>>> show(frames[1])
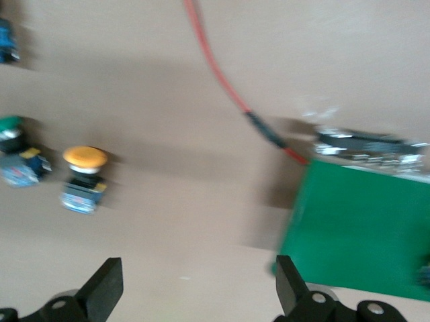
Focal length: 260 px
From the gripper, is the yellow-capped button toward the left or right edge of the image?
left

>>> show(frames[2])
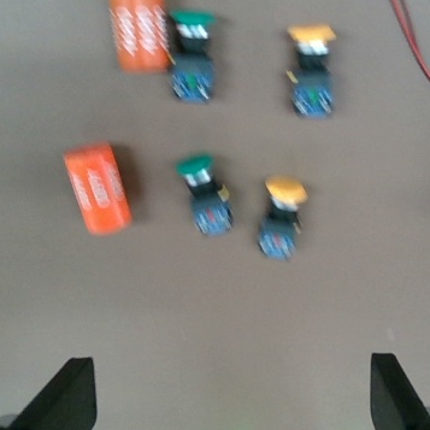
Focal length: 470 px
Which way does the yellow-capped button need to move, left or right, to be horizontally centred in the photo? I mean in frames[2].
left

